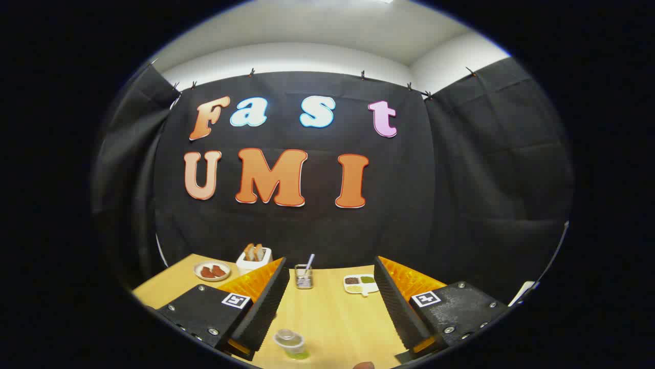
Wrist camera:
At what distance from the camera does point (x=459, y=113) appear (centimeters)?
66.1
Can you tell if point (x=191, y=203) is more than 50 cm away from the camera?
Yes
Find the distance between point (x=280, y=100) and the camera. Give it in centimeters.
78.1
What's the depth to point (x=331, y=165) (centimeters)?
79.4
